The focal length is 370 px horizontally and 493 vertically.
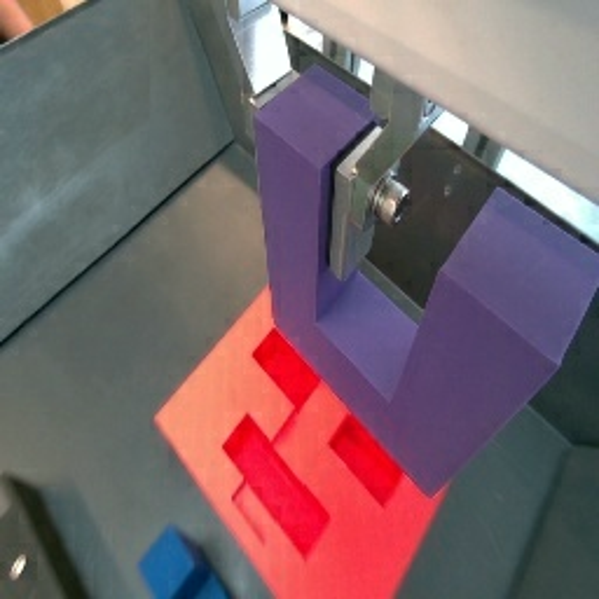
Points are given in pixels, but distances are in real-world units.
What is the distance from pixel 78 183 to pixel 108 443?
0.842 ft

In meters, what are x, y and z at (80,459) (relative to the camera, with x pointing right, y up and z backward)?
(-0.224, -0.128, -0.382)

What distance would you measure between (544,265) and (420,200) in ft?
1.075

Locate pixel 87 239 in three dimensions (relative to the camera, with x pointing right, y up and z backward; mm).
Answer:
(-270, 58, -477)

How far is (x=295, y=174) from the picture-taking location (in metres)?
0.123

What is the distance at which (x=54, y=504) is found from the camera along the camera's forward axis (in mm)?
365

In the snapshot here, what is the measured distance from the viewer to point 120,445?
388 mm

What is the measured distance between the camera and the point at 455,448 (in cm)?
13.4

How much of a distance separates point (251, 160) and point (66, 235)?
0.873 feet

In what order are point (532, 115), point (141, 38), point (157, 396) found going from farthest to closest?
point (141, 38) → point (157, 396) → point (532, 115)

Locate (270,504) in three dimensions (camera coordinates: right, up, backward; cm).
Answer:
(-2.2, -14.9, -35.1)

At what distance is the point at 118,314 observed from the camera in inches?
17.86

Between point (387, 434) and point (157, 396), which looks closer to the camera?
point (387, 434)

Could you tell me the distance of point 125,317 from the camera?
452mm

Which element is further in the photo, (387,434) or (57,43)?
(57,43)

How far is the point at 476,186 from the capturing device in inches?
14.03

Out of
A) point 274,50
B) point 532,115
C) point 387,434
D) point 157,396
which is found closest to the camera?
point 532,115

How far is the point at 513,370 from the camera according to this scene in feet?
0.313

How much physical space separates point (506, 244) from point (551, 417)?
378mm

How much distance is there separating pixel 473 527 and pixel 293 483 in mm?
179

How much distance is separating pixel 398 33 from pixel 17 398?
491mm

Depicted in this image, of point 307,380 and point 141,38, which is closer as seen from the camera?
point 307,380

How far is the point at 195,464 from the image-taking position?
32.8 cm
